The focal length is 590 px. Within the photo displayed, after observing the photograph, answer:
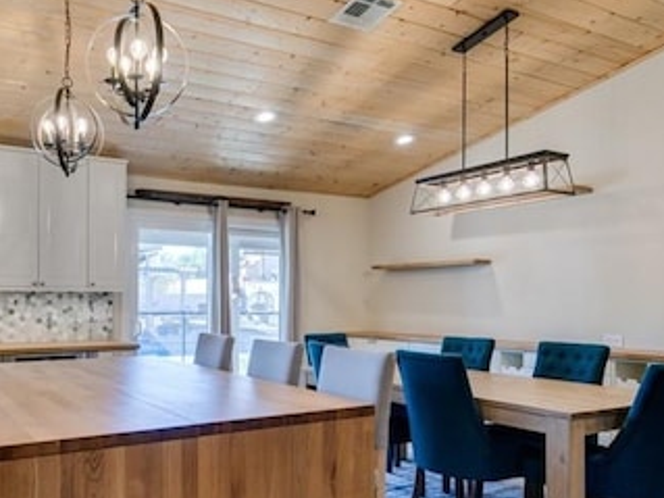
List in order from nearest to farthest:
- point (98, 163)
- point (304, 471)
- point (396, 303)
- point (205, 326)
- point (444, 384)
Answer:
point (304, 471), point (444, 384), point (98, 163), point (205, 326), point (396, 303)

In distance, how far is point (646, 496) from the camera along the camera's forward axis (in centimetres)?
297

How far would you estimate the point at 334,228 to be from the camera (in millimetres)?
6484

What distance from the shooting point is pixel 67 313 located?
459cm

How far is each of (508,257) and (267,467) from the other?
13.7 feet

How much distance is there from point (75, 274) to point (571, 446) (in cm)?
349

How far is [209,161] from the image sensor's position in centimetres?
516

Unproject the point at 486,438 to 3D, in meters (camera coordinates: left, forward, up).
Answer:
(-0.74, 3.11, -0.96)

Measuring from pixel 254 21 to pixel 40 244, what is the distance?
228 cm

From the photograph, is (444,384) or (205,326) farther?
(205,326)

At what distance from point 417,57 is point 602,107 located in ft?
5.29

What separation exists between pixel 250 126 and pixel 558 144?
8.04 feet

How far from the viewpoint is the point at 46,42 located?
3.25 metres

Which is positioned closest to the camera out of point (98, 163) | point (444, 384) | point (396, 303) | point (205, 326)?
point (444, 384)

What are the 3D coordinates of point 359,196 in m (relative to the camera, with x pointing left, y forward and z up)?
(-0.24, 6.71, 0.55)

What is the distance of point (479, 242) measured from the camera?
5.74 m

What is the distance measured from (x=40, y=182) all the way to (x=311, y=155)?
2378 mm

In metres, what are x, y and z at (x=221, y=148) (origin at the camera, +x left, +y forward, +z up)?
(0.96, 4.99, 0.84)

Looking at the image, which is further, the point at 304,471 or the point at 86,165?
the point at 86,165

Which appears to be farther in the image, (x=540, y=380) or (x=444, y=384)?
(x=540, y=380)

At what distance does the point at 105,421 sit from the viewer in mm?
1560

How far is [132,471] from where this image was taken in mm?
1460

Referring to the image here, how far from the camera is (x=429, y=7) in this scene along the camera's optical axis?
12.3 ft
